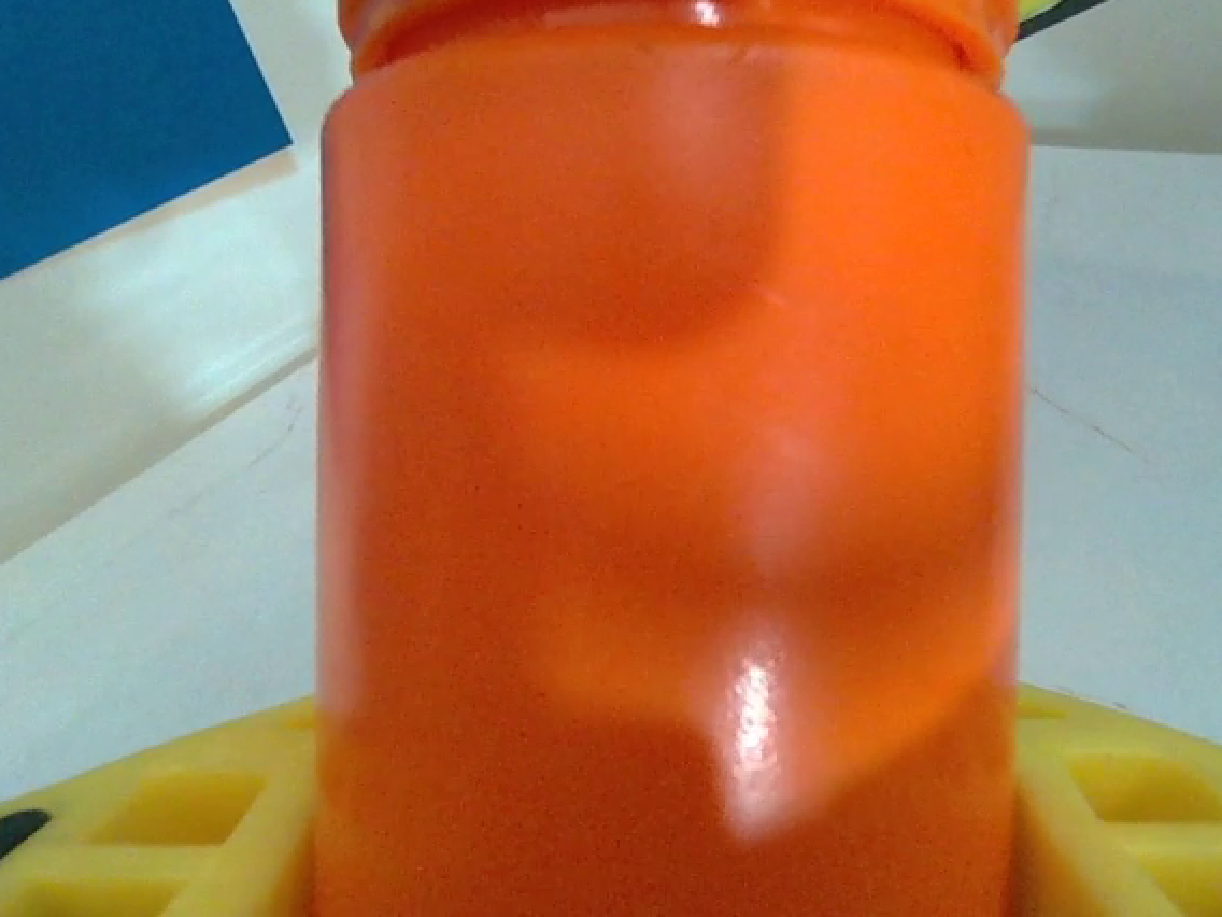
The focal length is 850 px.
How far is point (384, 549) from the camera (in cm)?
5.5
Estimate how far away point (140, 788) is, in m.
0.06
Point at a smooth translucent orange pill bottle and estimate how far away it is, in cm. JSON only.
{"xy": [678, 143], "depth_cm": 4.9}
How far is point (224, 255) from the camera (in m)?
0.53
